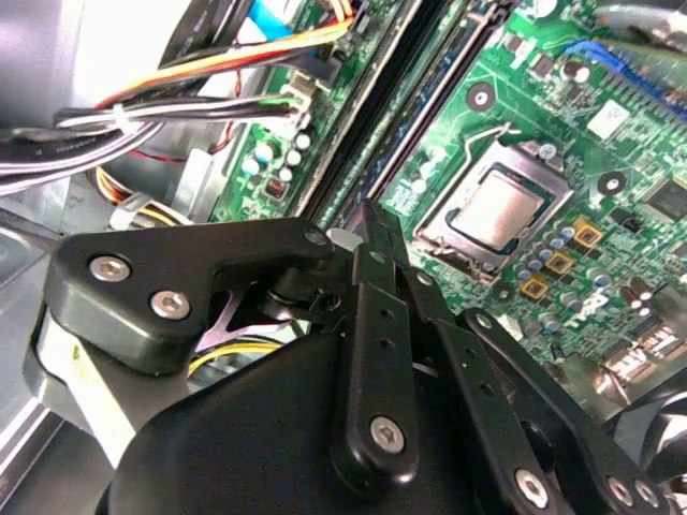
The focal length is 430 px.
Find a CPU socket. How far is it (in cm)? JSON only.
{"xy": [485, 219], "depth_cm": 20.2}
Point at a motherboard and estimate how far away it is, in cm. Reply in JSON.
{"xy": [523, 150], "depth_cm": 18.5}
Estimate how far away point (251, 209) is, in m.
0.215
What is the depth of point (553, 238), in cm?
20.6
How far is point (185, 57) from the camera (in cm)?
12.9
